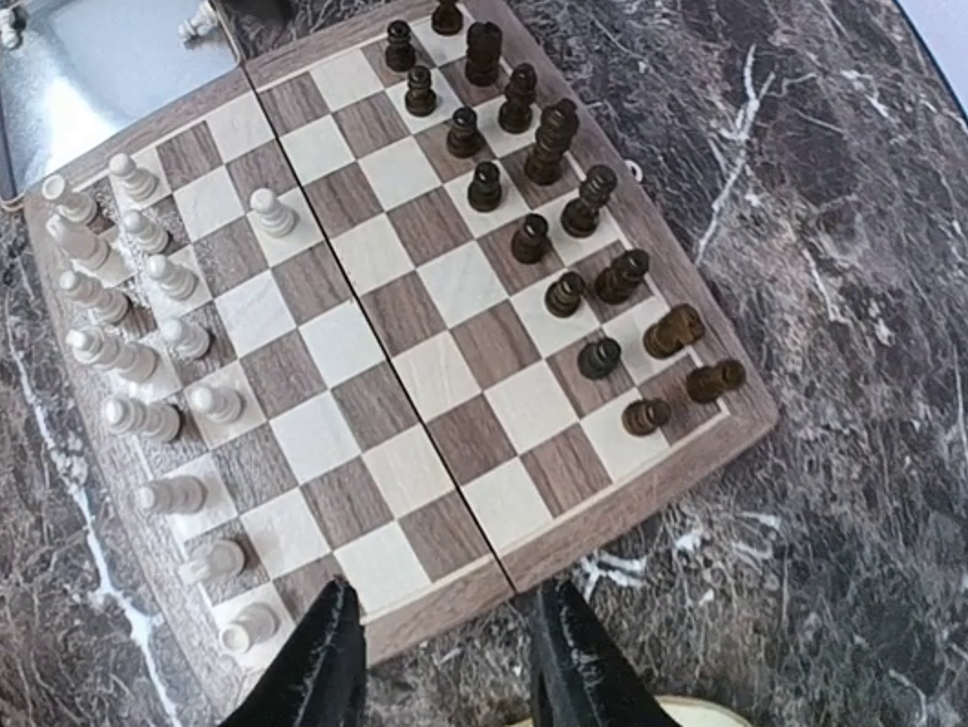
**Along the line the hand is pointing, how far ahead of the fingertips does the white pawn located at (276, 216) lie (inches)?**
7.8in forward.

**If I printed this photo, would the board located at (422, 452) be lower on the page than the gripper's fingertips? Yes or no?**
No.

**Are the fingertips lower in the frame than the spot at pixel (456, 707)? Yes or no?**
No.

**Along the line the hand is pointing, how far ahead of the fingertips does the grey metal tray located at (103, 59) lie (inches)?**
12.0in forward.

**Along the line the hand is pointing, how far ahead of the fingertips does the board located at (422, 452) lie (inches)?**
5.4in forward.

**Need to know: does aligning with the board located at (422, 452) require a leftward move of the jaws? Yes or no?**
Yes

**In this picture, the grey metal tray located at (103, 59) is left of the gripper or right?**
From what I can see, left.

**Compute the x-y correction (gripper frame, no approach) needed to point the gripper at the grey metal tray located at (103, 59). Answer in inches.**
It's 8.6in left and 2.9in up in the gripper's frame.

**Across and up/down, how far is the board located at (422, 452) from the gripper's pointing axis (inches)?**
To center the board located at (422, 452) on the tool axis, the gripper moves 0.4in left and 3.2in down.

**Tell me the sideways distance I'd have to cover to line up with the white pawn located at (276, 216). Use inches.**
3.0in left or so.

